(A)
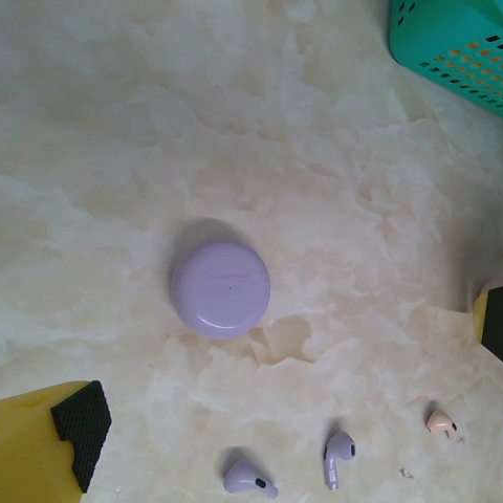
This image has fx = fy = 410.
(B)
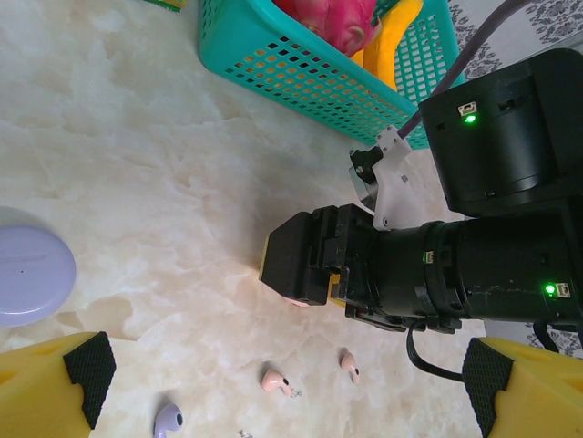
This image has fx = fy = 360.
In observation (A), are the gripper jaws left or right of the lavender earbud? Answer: left
